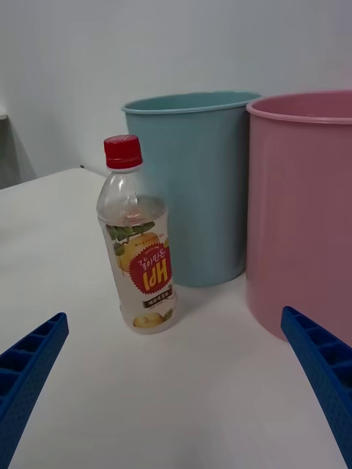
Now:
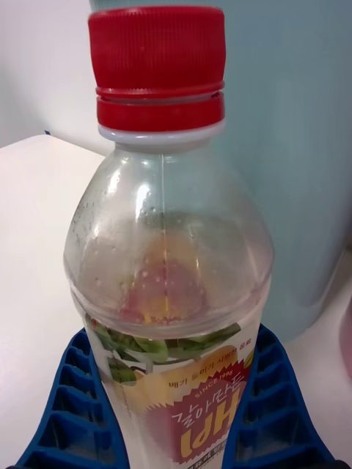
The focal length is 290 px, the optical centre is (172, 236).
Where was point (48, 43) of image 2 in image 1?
[93, 108]
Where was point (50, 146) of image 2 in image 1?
[84, 176]
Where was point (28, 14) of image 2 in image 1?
[83, 90]
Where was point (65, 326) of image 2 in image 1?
[90, 274]
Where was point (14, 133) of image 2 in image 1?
[54, 166]
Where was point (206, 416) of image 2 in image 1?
[152, 267]
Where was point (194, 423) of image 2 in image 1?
[147, 268]
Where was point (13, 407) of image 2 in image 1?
[59, 306]
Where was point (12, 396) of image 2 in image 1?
[59, 303]
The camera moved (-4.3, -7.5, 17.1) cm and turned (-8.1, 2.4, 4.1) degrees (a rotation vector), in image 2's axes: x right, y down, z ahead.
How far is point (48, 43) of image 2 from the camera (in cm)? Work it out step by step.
Match in image 1: (93, 108)
Lens distortion: too large to triangulate
Estimated depth: about 48.3 cm
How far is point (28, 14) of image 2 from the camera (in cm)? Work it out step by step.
Match in image 1: (83, 90)
Lens distortion: too large to triangulate
Estimated depth: about 47.8 cm
